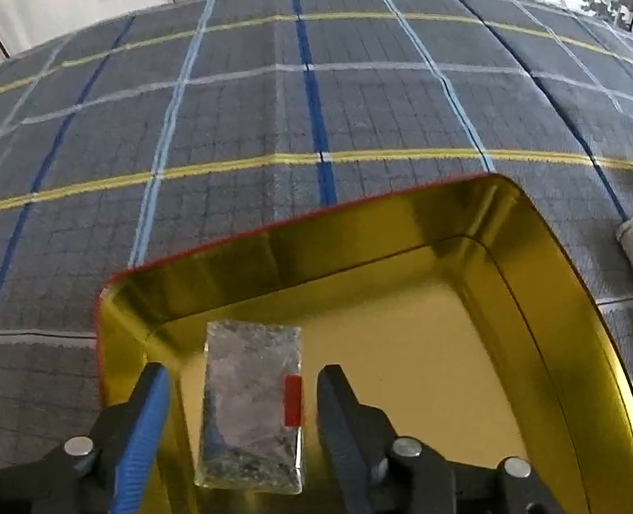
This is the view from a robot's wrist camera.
What is the depth value of the point at column 185, row 394? -> 15.2 cm
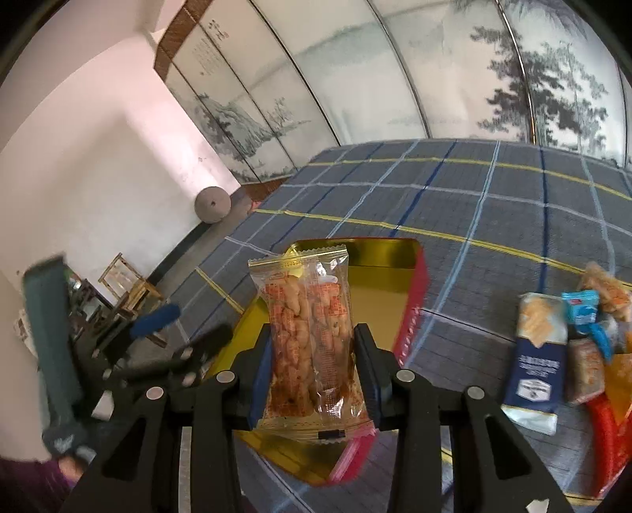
What is the depth value of the point at column 478, row 163? -> 32.5 cm
